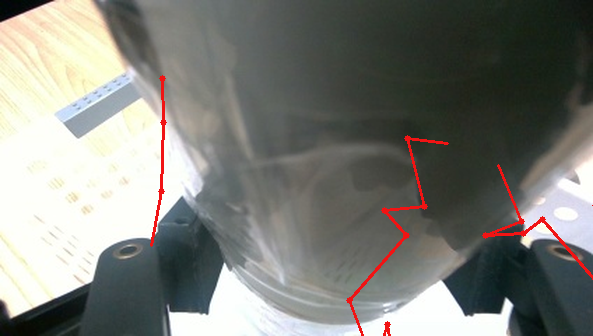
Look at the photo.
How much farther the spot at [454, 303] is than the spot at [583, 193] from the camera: 42 mm.
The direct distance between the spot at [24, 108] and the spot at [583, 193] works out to 403 mm.
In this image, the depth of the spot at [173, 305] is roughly 77 mm.
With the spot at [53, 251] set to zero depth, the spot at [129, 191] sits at 69 mm.
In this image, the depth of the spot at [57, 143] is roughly 164 mm.
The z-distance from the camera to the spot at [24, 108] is 271 mm.
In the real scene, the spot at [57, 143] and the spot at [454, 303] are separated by 243 mm, point to point.
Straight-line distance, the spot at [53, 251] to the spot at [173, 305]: 111 mm.
